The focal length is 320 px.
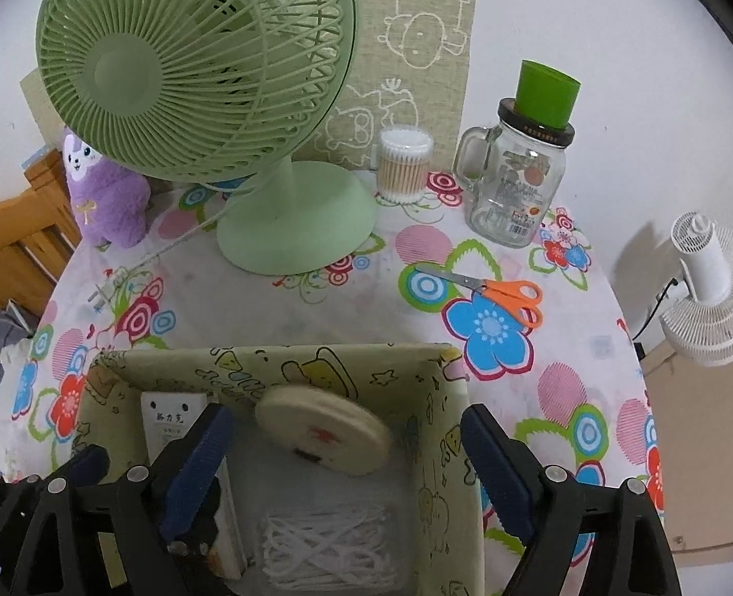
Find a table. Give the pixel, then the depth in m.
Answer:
(307, 303), 0.269 m

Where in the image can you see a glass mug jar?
(514,191)

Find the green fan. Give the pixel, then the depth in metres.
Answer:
(296, 226), 0.297 metres

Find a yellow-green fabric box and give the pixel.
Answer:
(348,357)

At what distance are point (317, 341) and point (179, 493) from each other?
187 millimetres

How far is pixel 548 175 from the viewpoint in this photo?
0.23 meters

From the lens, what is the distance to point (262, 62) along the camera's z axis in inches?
4.16

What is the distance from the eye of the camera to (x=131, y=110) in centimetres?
10.9

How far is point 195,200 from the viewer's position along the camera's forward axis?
36.2 cm

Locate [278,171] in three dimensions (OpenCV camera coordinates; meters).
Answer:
(-0.079, -0.118, 0.270)

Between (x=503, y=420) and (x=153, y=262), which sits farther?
(x=153, y=262)

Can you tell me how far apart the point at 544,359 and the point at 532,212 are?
0.444 feet

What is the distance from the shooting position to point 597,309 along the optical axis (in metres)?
0.27

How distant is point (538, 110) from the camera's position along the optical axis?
0.653 ft

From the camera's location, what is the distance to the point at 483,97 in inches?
12.31

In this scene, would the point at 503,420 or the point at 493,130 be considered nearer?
the point at 503,420

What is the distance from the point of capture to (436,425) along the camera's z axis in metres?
0.14

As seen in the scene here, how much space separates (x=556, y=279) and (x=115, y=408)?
39.0 cm

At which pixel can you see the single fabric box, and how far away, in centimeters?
[444,417], 13.1 centimeters

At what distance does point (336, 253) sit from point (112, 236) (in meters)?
0.29

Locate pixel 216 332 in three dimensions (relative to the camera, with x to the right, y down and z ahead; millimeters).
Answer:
(-129, 28, 251)

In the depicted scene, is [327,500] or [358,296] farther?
[358,296]
